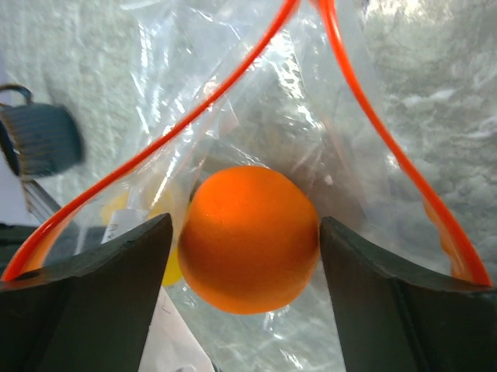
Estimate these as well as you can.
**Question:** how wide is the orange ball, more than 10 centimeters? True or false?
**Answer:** False.

